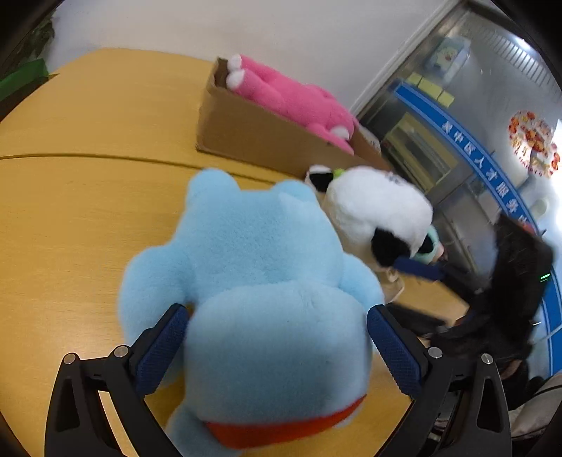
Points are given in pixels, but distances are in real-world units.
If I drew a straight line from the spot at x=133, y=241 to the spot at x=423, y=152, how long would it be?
1.144m.

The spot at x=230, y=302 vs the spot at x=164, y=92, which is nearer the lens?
The spot at x=230, y=302.

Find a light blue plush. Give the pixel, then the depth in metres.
x=260, y=281, 0.106m

